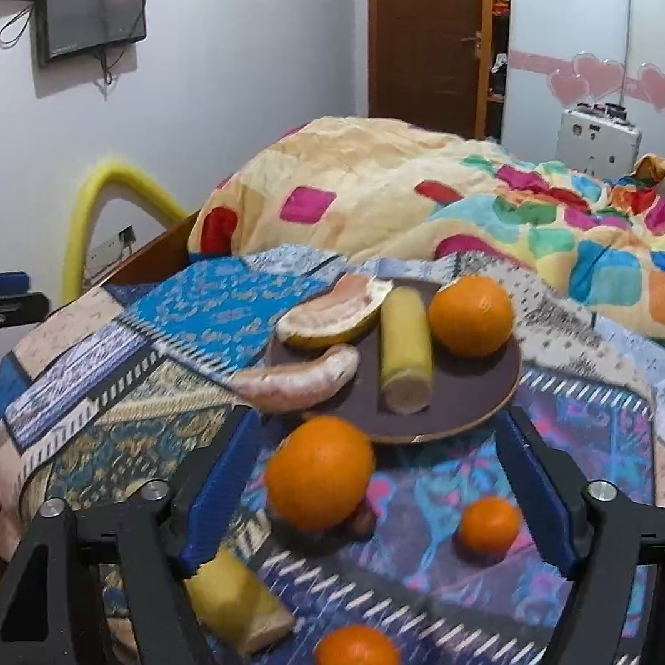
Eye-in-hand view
After spinning the image half a turn, is the dark round plate located at (x=472, y=392) on the right-hand side?

No

If a grasp were aimed at the exact centre of this view, on which side of the large orange located at (x=472, y=315) would the gripper close, right or left?

Left

